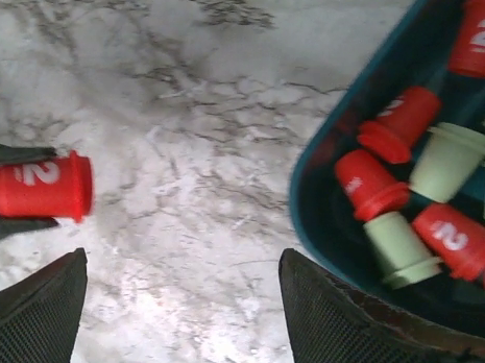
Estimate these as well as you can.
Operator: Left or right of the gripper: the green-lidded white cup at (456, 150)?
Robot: right
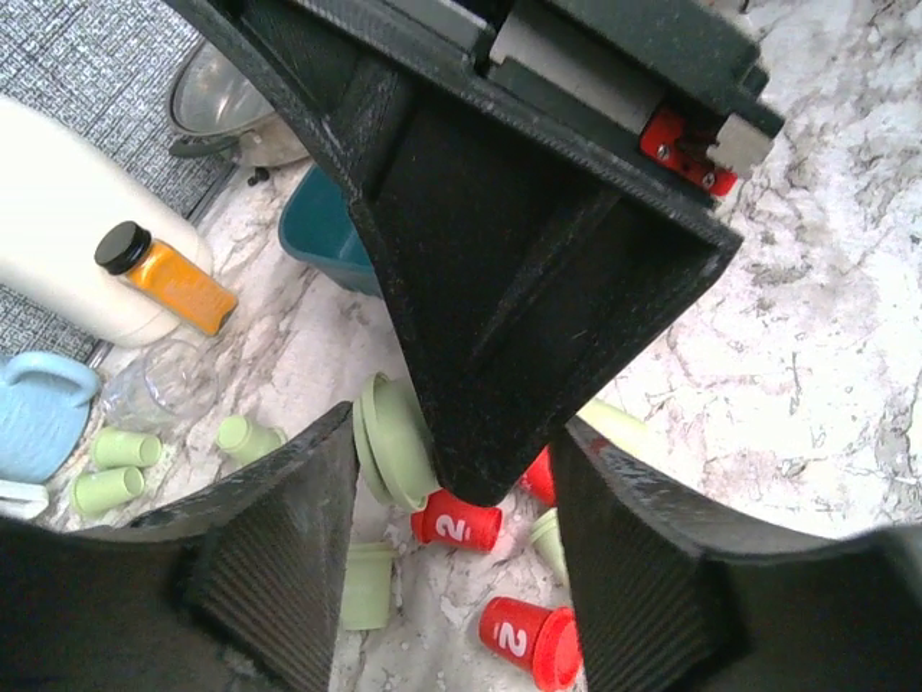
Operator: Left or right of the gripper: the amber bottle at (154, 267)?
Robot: left
